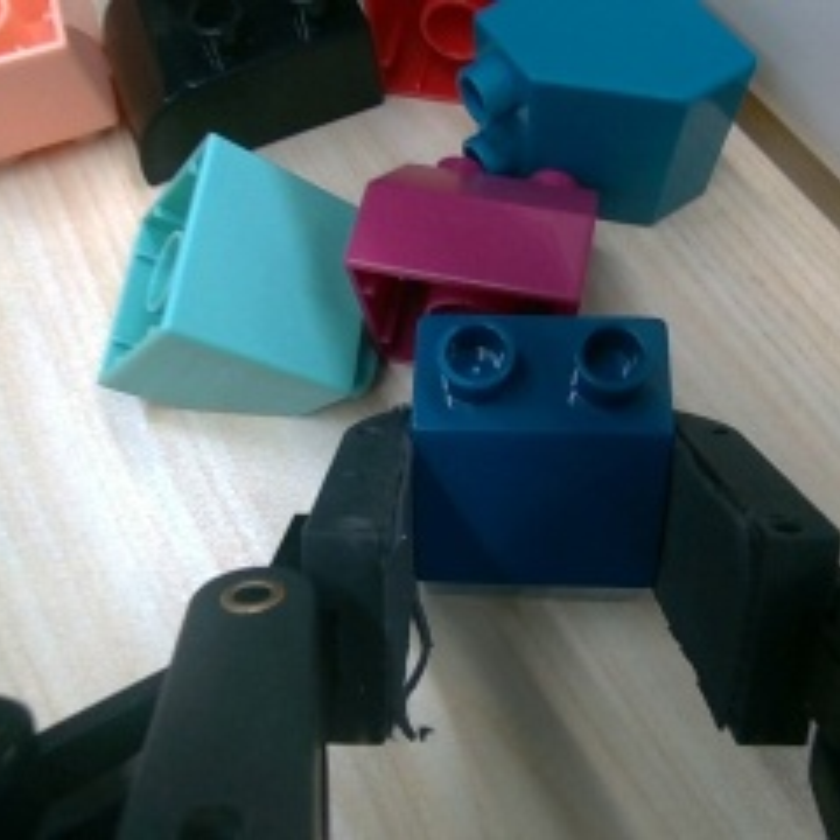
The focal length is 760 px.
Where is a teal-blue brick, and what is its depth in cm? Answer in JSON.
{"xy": [544, 418], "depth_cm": 8.1}
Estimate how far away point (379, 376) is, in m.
0.127
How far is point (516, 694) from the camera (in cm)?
11.1
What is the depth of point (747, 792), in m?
0.105
